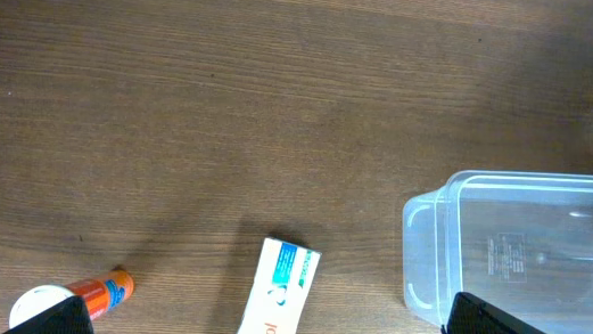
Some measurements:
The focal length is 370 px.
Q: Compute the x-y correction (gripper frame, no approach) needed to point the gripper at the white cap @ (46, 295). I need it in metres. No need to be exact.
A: 0.12 metres left; 0.06 metres down
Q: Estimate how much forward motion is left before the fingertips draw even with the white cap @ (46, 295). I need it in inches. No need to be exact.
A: 3 inches
